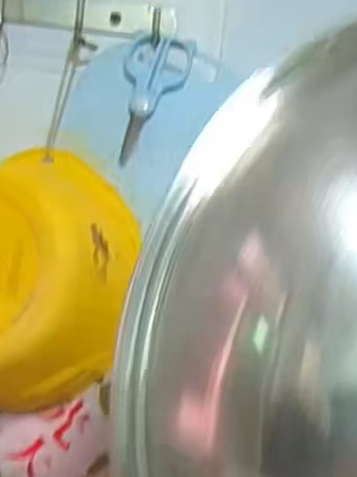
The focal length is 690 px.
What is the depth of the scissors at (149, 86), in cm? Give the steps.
Edge pixels: (187, 41), (118, 165)
Real size across the view ≈ 14.2 cm
Size in the image = sqrt((187 - 118)^2 + (165 - 41)^2) = 142 px
Depth = focal length * real size / size in the image = 690 * 14.2 / 142 = 69.0 cm
